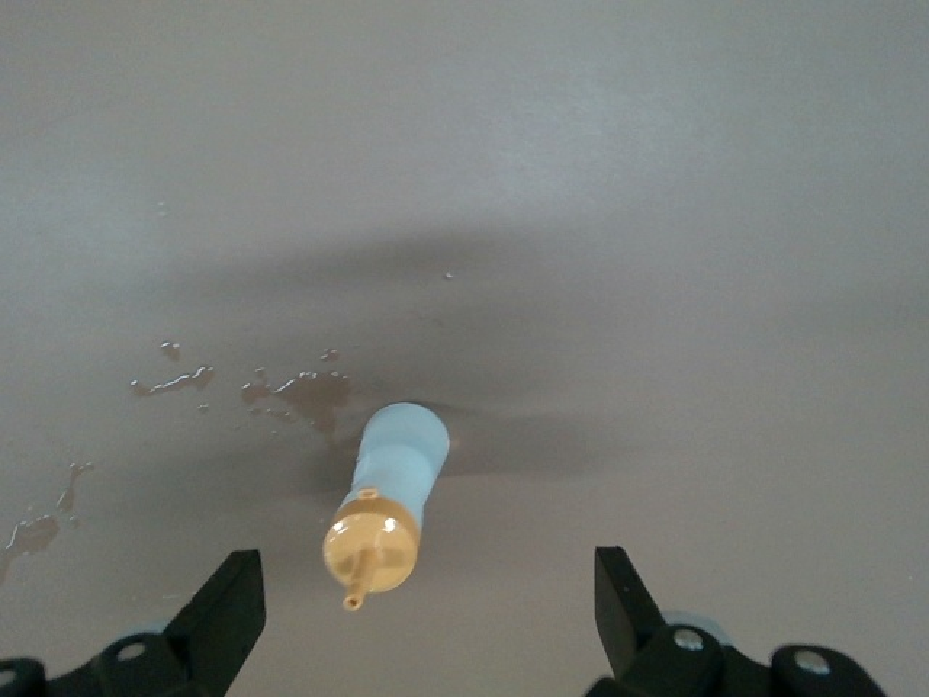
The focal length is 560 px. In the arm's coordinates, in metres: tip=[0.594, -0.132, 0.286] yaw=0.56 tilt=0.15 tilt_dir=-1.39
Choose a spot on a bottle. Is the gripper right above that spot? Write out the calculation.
Bottle: pixel (372, 537)
Spot straight below the gripper: (470, 334)
Gap right in the picture ≈ -0.050 m
Gap up in the picture ≈ -0.081 m
Picture right, in the arm's axes = (cos(yaw), sin(yaw)) = (cos(0.56), sin(0.56)) = (0.847, 0.531)
Picture up, in the arm's axes = (-sin(yaw), cos(yaw)) = (-0.531, 0.847)
Move = gap right · picture right + gap up · picture up = -0.050 · (0.847, 0.531) + (-0.081) · (-0.531, 0.847) = (0.001, -0.095) m
New position = tip + move = (0.594, -0.132) + (0.001, -0.095) = (0.595, -0.227) m
Length of the move = √(0.001² + (-0.095)²) = 0.095 m
Lined up (within 0.02 m)? 0.095 ≥ 0.02, so no
